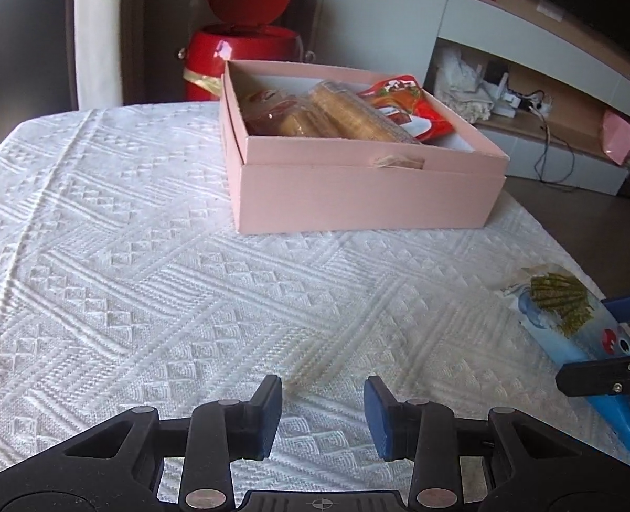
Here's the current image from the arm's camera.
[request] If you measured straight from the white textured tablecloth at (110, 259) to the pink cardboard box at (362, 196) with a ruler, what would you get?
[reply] 16.2 cm
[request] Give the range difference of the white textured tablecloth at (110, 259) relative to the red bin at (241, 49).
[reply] -46.0 cm
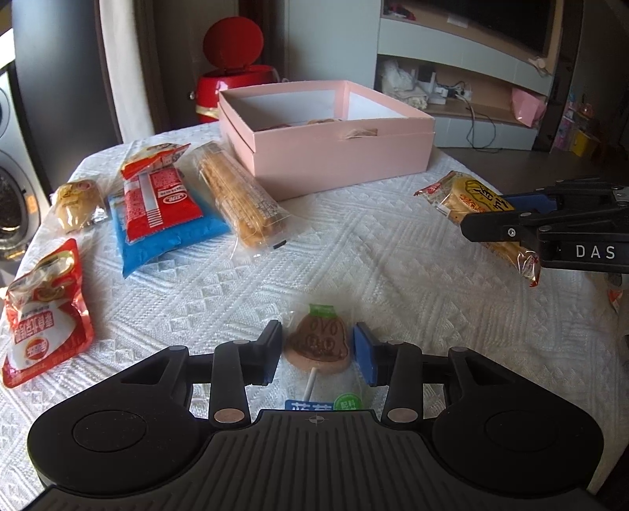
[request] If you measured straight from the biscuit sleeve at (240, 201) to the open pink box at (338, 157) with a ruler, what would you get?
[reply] 10.2 cm
